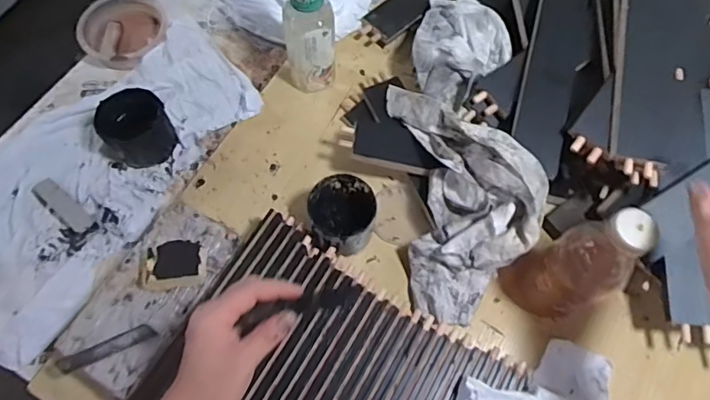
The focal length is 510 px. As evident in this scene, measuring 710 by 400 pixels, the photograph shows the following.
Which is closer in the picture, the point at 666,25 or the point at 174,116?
the point at 666,25

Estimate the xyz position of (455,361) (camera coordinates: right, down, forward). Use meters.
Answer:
(0.107, 0.171, 0.546)

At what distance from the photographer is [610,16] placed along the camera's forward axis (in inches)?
24.53

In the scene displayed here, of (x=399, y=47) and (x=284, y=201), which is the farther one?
(x=399, y=47)

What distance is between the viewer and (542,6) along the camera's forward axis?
64.6 centimetres

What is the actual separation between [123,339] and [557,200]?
55.1cm

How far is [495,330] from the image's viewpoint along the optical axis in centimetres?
61.0

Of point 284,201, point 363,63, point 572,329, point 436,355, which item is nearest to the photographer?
point 436,355

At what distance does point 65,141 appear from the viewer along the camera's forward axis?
0.703 metres

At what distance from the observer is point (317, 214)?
25.38 inches

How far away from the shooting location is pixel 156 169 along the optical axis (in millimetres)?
690

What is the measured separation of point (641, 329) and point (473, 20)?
44.3cm

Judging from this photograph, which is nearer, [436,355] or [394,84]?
[436,355]

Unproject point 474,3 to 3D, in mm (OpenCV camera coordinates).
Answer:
(167, -274, 720)

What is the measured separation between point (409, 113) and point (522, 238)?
21.9cm

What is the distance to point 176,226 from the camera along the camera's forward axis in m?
0.575

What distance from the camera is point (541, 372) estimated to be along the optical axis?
581mm

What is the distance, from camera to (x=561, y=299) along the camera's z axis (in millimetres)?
560

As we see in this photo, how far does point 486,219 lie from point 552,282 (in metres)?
0.095

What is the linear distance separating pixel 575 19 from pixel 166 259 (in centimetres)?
56.0

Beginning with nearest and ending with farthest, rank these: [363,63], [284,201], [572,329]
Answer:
1. [572,329]
2. [284,201]
3. [363,63]

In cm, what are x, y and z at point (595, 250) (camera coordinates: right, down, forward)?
(22.6, 4.8, 48.4)

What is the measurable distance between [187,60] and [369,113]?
0.288m
